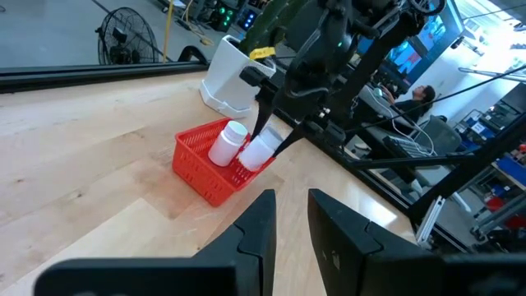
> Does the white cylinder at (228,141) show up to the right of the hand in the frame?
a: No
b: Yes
a
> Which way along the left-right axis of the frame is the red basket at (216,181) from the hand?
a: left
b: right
a
